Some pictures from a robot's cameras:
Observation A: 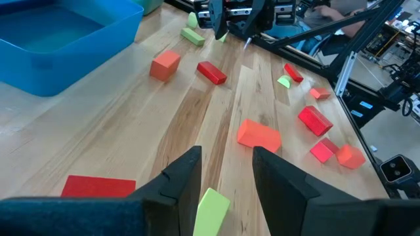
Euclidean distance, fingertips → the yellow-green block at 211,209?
Right now, the yellow-green block at 211,209 is 0.136 metres from the gripper tips.

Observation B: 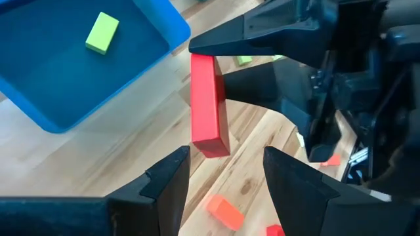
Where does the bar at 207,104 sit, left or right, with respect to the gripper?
To line up with the bar at 207,104, the gripper must shift left.

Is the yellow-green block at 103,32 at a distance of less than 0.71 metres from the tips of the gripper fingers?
yes

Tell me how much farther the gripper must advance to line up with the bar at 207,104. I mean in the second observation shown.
Projected onto the approach axis, the distance from the fingertips to the bar at 207,104 comes to 0.018 metres.

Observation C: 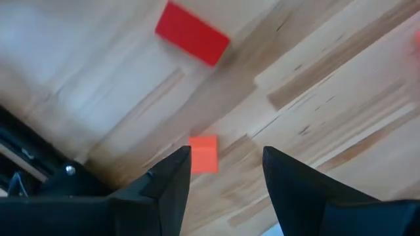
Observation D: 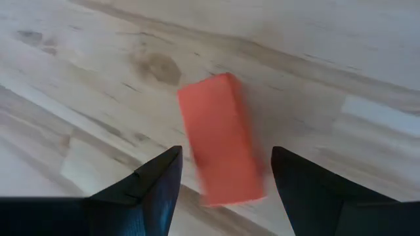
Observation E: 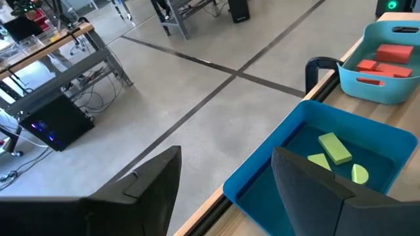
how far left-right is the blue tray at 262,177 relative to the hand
Measured sideways from the fingers, the position of the blue tray at 262,177 is 0.089 metres to the right.

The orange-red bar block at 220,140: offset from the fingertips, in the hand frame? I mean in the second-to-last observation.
For the jaws to reach the orange-red bar block at 220,140, they need to travel 0.006 metres to the left, 0.012 metres up and 0.005 metres back.

